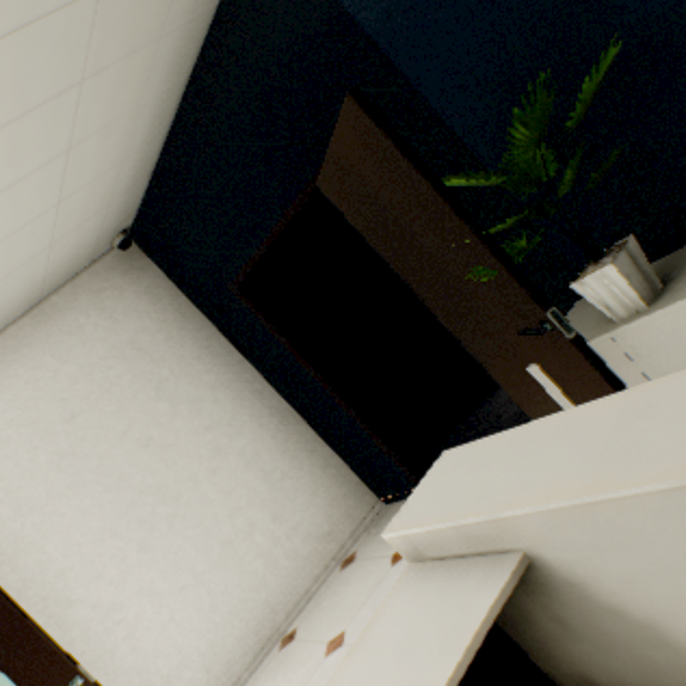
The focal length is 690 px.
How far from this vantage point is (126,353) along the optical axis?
201 inches

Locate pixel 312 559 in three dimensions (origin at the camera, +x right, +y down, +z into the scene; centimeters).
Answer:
(-26, 170, 524)

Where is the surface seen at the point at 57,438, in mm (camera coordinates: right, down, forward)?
(-2026, 684, 4661)

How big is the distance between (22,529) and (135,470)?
85 centimetres

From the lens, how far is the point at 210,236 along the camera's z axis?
15.7ft

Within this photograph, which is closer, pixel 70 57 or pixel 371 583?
pixel 70 57

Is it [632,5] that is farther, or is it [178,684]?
[178,684]

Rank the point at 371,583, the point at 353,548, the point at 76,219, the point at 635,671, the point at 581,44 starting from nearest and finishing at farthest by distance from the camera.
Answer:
1. the point at 635,671
2. the point at 581,44
3. the point at 76,219
4. the point at 371,583
5. the point at 353,548

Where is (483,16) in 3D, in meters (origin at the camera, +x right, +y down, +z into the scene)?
(0.51, -1.22, 2.82)

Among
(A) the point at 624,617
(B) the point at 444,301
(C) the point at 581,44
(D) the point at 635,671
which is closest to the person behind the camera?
(A) the point at 624,617

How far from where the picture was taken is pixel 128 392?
16.5 ft

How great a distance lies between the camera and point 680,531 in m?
0.92

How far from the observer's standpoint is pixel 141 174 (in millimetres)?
4548

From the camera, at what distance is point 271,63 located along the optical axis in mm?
3555

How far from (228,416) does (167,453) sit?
57 cm

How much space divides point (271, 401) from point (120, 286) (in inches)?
58.5

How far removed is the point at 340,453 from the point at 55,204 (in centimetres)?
293

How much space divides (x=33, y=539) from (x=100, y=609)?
650mm

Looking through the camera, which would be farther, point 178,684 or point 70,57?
point 178,684

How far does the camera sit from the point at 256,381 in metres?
5.54

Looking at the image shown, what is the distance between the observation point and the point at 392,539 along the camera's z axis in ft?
4.66

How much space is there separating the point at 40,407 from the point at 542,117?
3803 mm

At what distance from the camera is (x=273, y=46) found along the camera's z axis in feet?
11.4
